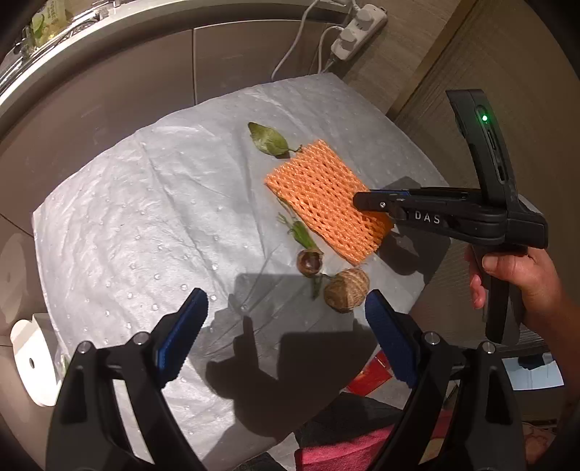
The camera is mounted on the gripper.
<question>Which has more distance from the camera: the spot at (211,73) or the white sheet @ (145,225)? Use a full sentence.</question>
<answer>Between the white sheet @ (145,225) and the spot at (211,73), the more distant from the lens is the spot at (211,73).</answer>
<question>The spot at (440,171) vs the spot at (177,100): is the first one nearer the camera? (Y/N)</question>
<answer>N.</answer>
<question>Hey, which is nearer the camera, the spot at (301,401) or the spot at (163,328)? Use a full sentence.</question>
<answer>Of the spot at (301,401) and the spot at (163,328), the shallower in depth is the spot at (163,328).</answer>
<question>What's the depth of the spot at (188,363) in this frame (centimetres)? Use a full sentence.</question>
<answer>The z-distance from the camera to the spot at (188,363) is 15.1 cm.</answer>
<question>Tell me the distance from the viewpoint to the spot at (150,170). Report lengths in centimetres. Use a full sentence.</question>
<answer>Relative to the camera, the spot at (150,170) sits at a depth of 20.5 cm.</answer>
